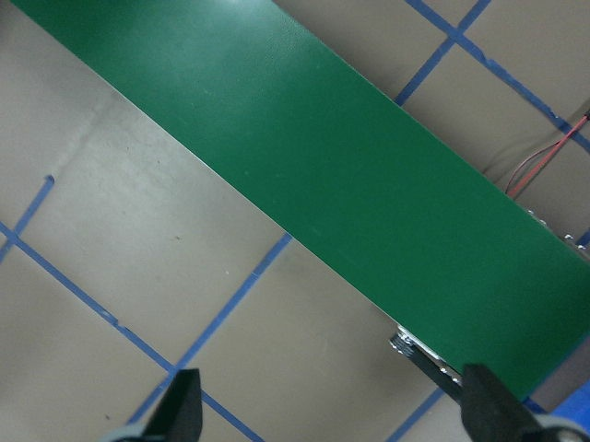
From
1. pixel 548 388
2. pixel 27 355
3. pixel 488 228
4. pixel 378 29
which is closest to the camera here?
pixel 488 228

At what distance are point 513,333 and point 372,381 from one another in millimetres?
164

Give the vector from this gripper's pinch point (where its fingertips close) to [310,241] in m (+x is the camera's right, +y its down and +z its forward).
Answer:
(0.000, -0.039, 0.231)

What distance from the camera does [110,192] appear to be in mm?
481

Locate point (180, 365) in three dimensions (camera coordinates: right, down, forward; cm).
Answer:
(-13.6, 16.8, 50.0)

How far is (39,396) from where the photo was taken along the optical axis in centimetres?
52.5

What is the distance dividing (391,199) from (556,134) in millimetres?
194

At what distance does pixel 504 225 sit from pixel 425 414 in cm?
24.1

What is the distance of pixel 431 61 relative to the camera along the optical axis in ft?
1.41

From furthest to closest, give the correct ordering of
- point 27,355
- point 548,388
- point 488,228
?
1. point 27,355
2. point 548,388
3. point 488,228

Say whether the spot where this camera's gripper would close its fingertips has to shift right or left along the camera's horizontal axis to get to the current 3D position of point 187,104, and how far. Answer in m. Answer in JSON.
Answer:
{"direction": "left", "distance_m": 0.110}

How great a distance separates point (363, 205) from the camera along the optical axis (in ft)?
1.25

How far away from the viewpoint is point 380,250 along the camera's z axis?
38.6cm

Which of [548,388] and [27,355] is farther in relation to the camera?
[27,355]

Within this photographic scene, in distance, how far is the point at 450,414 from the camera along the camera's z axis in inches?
18.73

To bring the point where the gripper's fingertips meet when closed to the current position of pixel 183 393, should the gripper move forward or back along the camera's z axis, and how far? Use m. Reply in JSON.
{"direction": "back", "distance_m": 0.033}

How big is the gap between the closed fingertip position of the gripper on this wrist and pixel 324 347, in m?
0.33

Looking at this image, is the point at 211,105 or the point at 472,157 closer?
the point at 211,105

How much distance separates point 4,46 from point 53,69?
6.4 centimetres

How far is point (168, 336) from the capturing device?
1.630 ft

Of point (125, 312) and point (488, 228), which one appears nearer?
point (488, 228)

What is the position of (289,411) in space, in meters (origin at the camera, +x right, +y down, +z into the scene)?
(-0.009, 0.219, 0.494)

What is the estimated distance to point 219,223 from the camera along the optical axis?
1.553 ft

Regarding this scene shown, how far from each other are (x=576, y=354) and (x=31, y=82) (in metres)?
0.66

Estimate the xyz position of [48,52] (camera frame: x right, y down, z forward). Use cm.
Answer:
(-27.2, -18.5, 46.7)

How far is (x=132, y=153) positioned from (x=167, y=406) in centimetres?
40.2

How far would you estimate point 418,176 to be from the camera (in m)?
0.37
